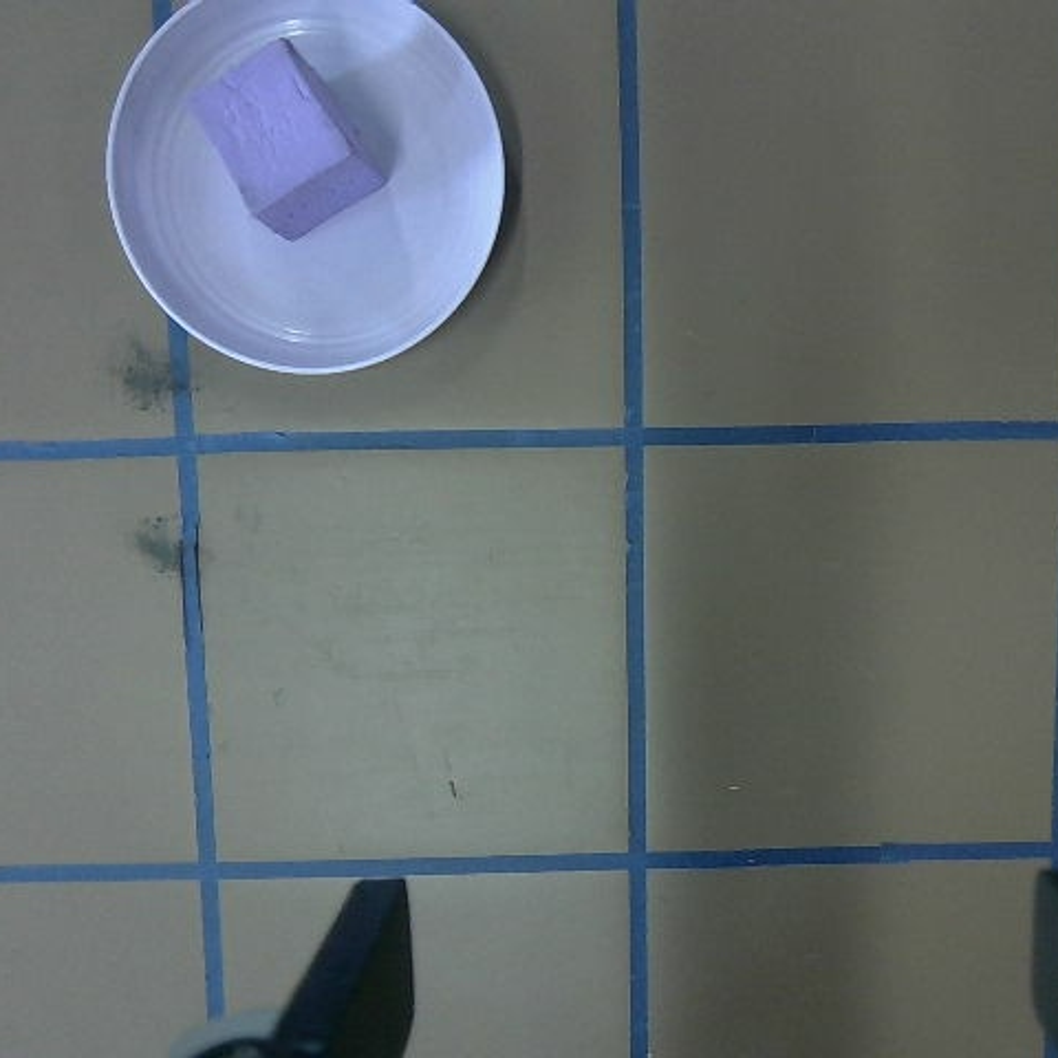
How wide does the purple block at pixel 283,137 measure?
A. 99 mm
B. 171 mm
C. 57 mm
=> C. 57 mm
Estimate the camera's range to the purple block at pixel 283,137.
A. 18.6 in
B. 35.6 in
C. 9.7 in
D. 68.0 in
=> A. 18.6 in
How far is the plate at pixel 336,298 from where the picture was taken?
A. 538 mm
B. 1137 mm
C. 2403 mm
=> A. 538 mm
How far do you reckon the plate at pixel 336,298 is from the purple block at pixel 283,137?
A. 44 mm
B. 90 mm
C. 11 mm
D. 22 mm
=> B. 90 mm
